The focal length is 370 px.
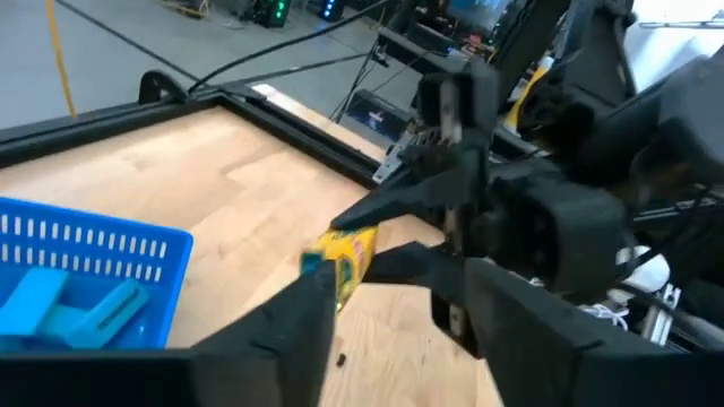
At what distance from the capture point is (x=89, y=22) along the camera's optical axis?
2.756m

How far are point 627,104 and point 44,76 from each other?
265.1 cm

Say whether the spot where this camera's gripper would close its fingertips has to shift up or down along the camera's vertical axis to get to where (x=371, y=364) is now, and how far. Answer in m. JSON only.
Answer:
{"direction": "down", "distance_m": 0.125}

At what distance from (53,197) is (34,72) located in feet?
7.602

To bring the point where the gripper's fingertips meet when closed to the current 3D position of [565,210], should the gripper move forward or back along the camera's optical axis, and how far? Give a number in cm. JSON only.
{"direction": "forward", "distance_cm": 6.6}

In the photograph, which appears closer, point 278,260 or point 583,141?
point 583,141

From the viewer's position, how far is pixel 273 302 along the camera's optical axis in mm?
77

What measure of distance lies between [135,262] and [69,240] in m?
0.046

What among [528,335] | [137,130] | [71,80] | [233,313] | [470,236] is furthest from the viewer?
[71,80]

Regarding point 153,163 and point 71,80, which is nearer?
point 153,163

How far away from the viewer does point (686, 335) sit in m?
0.593

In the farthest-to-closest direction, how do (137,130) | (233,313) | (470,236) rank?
(137,130)
(233,313)
(470,236)

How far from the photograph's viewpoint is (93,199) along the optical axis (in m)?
0.349

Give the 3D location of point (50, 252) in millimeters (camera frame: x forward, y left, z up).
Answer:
(269, 234, -33)

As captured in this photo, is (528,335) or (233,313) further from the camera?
(233,313)

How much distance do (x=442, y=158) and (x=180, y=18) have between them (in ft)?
14.370

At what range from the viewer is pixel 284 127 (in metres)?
0.604

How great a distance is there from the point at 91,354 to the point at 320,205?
1.536 feet

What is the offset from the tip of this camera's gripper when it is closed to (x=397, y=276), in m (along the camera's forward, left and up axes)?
(0.105, -0.009, -0.021)

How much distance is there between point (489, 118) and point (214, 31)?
4366 mm

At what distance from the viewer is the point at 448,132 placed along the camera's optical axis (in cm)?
20.4

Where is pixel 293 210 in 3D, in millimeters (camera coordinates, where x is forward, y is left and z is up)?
(468, 91, -3)

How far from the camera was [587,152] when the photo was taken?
0.731ft

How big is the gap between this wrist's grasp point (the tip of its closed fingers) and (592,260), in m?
0.121

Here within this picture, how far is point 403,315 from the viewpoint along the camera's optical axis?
40.3 cm

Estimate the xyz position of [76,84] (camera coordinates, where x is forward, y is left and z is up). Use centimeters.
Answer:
(205.0, 163.2, 70.4)

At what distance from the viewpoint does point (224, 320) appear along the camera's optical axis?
1.015ft
